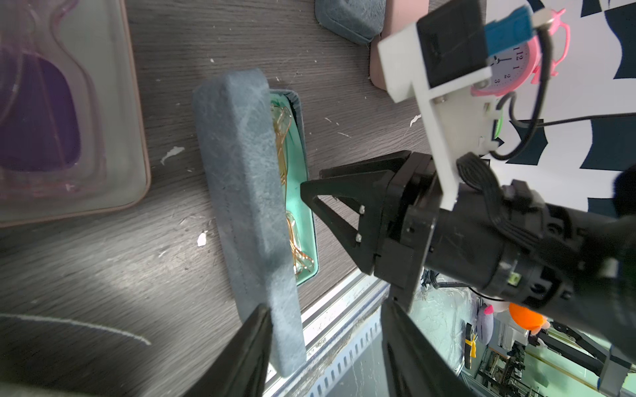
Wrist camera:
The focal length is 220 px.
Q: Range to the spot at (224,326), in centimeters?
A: 18.6
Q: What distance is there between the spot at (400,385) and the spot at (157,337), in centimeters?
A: 16.5
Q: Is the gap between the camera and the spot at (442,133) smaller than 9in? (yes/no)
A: yes
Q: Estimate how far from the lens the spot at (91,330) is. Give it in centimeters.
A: 13.3
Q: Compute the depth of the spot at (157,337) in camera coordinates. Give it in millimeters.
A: 155
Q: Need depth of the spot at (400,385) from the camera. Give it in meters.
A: 0.081
